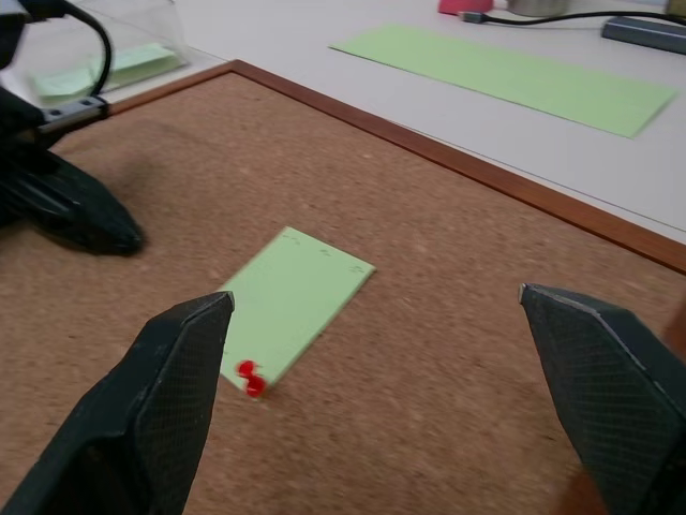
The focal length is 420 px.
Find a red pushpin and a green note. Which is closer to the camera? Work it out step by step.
Red pushpin: pixel (255, 385), depth ≈ 14.9 cm
Green note: pixel (615, 104), depth ≈ 31.6 cm
Depths: 14.9 < 31.6
Closer: red pushpin
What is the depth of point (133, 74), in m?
0.393
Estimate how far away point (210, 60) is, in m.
0.427
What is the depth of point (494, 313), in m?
0.170
